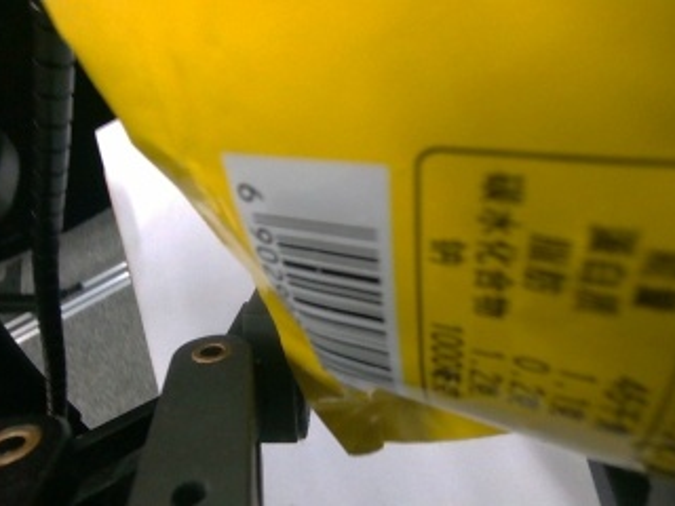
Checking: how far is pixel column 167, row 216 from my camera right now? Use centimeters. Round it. 28 cm.
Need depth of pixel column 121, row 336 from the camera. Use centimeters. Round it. 114 cm.
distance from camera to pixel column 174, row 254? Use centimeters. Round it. 26 cm.
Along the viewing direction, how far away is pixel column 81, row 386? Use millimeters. 1080 mm.
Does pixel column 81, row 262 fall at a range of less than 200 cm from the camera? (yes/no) Yes.
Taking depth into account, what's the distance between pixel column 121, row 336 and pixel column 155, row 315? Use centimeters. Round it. 101 cm.
